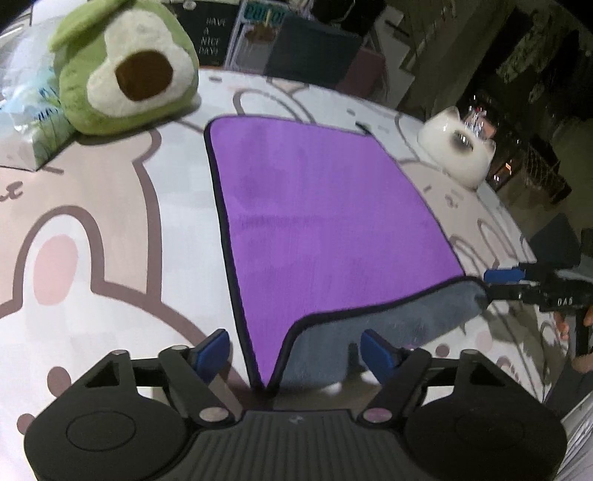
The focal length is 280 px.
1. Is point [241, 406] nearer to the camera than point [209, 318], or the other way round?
point [241, 406]
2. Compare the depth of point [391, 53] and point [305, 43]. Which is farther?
point [391, 53]
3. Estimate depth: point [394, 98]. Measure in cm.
206.3 cm
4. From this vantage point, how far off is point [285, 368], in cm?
15.7 cm
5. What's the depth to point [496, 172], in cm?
216.7 cm
